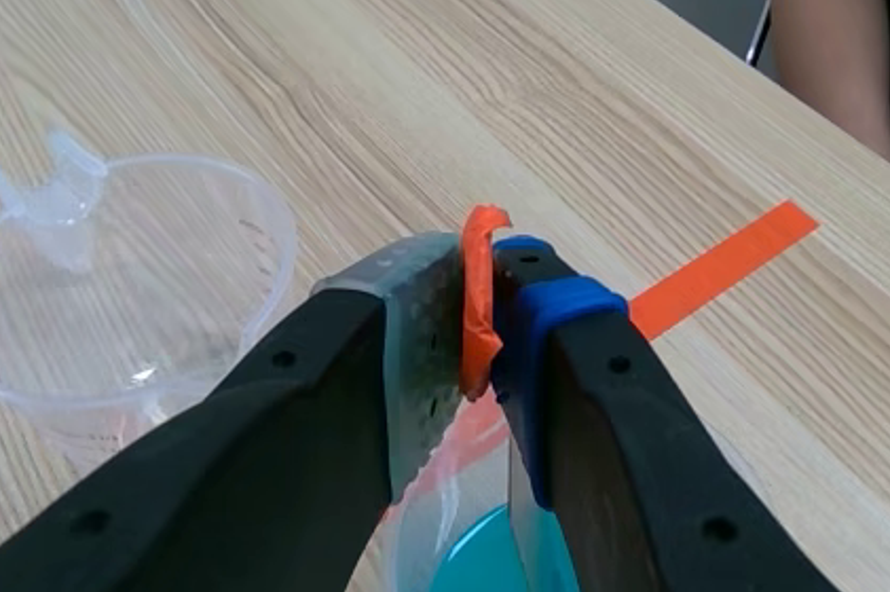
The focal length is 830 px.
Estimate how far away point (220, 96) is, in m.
0.412
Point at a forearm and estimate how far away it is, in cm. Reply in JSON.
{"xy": [831, 37], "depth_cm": 59.0}
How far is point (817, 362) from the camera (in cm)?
33.8
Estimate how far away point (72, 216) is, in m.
0.263
